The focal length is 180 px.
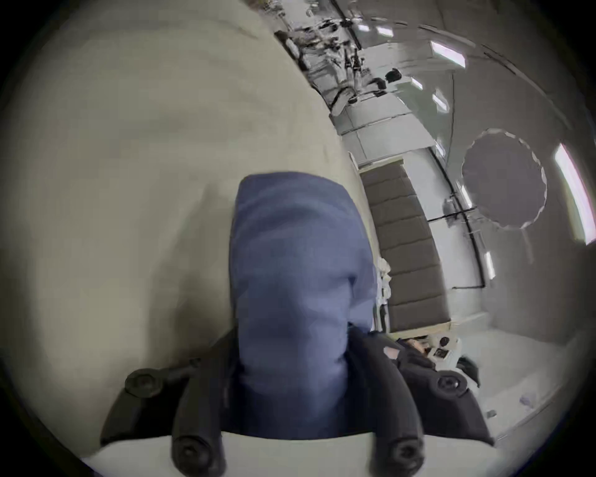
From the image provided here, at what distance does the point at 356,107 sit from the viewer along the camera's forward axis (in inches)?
118.21

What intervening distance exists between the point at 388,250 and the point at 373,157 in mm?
2140

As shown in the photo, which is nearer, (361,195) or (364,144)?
(361,195)

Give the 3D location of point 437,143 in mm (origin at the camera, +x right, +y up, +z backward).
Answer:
(6786, 4682, -5963)

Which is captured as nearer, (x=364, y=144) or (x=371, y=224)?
(x=371, y=224)

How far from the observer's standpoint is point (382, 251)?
0.965 metres

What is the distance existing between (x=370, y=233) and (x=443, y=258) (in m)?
7.784

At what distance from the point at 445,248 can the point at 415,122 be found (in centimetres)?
614.0

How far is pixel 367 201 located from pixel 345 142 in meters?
2.420

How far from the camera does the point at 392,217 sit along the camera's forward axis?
0.995 meters

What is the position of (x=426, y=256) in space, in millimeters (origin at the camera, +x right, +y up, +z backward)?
(712, -94, -817)

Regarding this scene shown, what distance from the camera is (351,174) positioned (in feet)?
2.576

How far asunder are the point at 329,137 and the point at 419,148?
2554mm

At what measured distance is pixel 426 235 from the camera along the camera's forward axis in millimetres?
850

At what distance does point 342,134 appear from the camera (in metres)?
2.976

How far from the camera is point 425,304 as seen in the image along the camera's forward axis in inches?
29.01

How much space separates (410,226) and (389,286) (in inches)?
14.95

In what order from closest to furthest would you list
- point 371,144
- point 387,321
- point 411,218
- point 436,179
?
point 387,321, point 411,218, point 371,144, point 436,179

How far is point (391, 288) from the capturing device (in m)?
0.865

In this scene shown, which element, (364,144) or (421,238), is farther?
(364,144)

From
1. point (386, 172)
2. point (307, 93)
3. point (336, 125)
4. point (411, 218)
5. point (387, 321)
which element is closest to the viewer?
point (307, 93)

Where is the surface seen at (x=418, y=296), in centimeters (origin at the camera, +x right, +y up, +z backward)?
(64.2, -30.8, -77.0)

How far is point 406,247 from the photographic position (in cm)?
89.6
